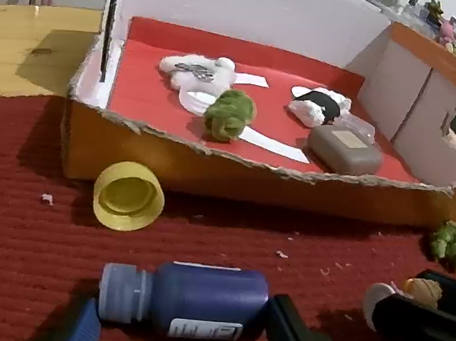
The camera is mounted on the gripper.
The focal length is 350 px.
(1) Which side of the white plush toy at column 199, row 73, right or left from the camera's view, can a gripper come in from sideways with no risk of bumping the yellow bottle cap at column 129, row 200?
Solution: Right
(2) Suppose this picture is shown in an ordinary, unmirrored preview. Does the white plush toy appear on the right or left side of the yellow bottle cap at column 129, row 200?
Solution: Right
